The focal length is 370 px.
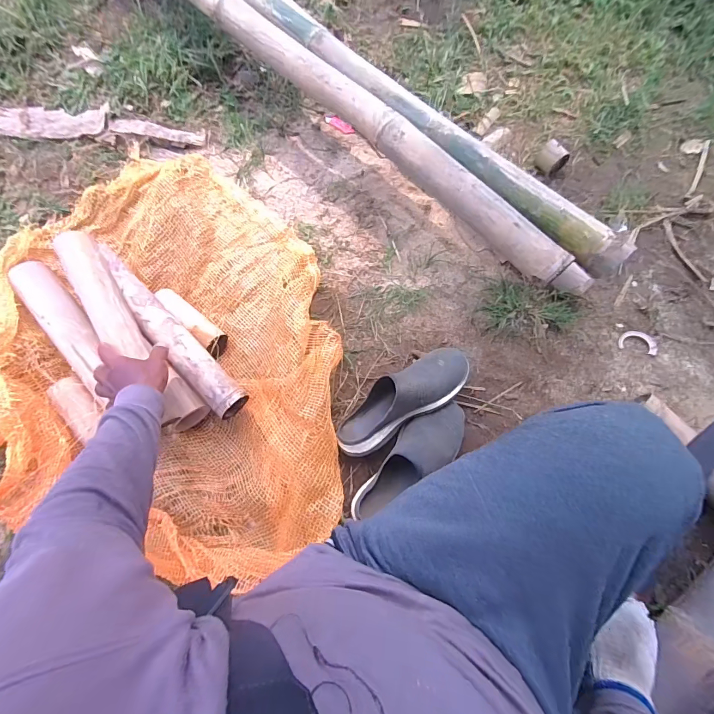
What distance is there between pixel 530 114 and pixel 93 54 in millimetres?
1171

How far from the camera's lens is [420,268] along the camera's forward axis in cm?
80.3

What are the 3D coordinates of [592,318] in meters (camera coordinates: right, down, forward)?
(0.511, -0.084, 0.803)

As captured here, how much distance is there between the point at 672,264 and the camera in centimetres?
84.0

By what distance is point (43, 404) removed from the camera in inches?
26.09

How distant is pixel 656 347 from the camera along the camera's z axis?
2.523 feet

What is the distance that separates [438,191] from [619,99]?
0.766 meters

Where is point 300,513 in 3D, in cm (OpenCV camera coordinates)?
(-9.5, 26.1, 61.8)

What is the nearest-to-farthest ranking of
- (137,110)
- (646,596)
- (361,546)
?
(361,546) → (646,596) → (137,110)

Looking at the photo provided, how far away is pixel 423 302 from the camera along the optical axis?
77.8cm

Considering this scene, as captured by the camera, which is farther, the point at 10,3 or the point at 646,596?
the point at 10,3

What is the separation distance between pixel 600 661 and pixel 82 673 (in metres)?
0.535

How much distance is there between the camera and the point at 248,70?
0.971 meters

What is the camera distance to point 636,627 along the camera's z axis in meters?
0.450

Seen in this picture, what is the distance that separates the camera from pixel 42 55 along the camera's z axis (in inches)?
38.51

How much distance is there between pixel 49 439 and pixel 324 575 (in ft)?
1.892

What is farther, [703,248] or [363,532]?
[703,248]

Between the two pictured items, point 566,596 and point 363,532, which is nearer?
point 566,596

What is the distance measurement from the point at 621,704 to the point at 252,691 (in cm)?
44.5

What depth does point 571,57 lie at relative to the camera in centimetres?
104.7

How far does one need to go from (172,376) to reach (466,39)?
1.209 metres

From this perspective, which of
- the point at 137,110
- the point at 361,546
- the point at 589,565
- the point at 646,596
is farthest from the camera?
the point at 137,110

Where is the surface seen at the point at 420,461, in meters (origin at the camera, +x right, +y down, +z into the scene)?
(0.103, 0.171, 0.606)
